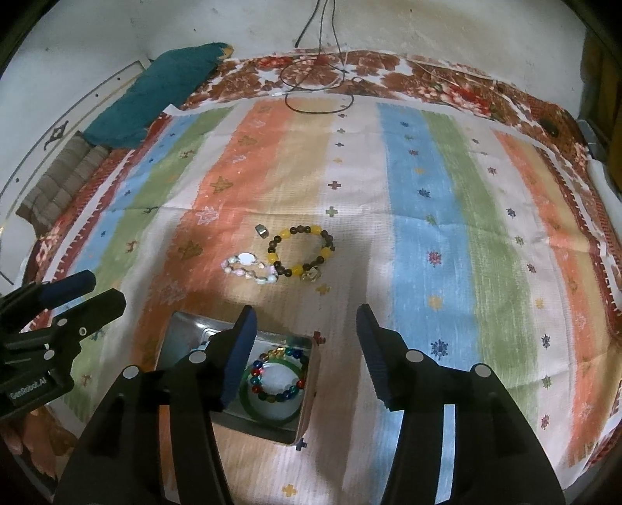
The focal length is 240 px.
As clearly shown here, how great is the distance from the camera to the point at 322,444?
0.177 m

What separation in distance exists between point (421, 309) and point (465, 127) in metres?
0.511

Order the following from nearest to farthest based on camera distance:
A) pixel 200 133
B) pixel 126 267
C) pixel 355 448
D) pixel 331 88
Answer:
pixel 355 448 < pixel 126 267 < pixel 200 133 < pixel 331 88

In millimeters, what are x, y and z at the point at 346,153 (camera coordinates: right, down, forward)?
(65, -178, 394)

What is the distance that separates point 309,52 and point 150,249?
0.857 metres

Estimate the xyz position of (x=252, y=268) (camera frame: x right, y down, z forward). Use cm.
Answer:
(-7.2, 1.7, 29.3)

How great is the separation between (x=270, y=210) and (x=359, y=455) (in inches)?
12.84

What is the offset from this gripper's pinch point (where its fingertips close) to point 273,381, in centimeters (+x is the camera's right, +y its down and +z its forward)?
(-3.8, 9.2, 8.7)

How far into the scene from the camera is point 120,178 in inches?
17.73

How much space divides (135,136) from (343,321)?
773 millimetres

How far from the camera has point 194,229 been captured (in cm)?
32.8

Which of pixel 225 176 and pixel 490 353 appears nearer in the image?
pixel 490 353

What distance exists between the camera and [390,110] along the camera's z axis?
480 mm

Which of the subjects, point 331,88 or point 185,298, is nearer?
point 185,298

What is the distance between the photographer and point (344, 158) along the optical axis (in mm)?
386

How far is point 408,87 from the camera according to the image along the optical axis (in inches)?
21.52

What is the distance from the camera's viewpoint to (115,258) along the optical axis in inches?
12.44

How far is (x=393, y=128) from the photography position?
0.435 metres

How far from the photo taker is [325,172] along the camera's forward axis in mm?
371

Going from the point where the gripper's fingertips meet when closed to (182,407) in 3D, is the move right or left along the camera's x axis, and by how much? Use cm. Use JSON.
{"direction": "left", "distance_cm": 3.7}

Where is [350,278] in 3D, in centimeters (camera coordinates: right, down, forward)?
(4.6, 2.8, 27.3)

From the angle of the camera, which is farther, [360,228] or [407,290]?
[360,228]

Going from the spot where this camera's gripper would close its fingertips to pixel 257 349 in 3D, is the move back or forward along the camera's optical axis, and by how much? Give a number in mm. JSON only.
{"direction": "forward", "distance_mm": 104}

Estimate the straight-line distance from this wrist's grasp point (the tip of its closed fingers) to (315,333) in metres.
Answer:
0.125

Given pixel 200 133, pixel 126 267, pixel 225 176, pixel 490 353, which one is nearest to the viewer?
pixel 490 353

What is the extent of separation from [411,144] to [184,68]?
2.740 feet

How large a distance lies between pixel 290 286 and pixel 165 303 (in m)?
0.165
